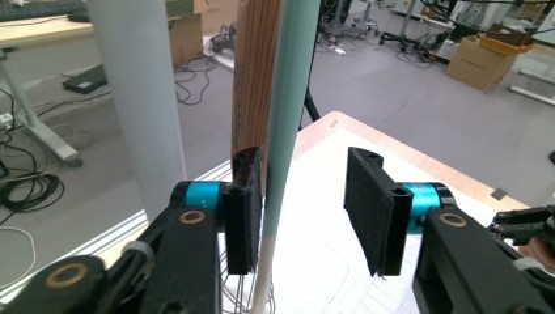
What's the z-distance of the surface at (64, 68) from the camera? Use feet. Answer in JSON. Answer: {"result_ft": 4.9}
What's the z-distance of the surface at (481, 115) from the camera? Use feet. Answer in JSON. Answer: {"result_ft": 7.6}
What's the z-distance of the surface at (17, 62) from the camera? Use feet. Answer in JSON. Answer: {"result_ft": 4.4}
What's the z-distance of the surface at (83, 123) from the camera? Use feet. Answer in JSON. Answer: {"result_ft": 5.4}
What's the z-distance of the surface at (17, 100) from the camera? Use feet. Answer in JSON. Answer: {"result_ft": 4.5}
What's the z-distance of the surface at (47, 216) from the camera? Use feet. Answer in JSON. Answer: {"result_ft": 3.8}
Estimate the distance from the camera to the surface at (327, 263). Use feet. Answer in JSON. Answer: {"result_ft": 1.5}
